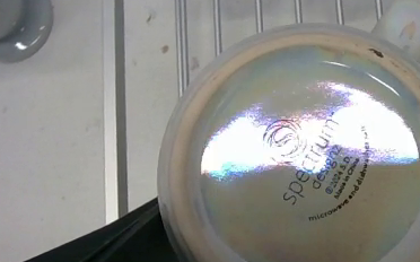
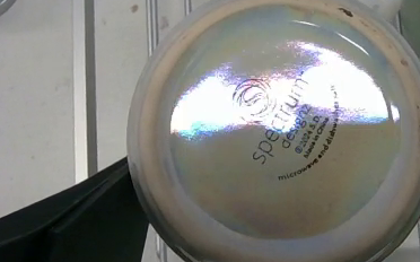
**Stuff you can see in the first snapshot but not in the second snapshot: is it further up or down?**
up

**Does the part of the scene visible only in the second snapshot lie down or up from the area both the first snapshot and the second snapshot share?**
down

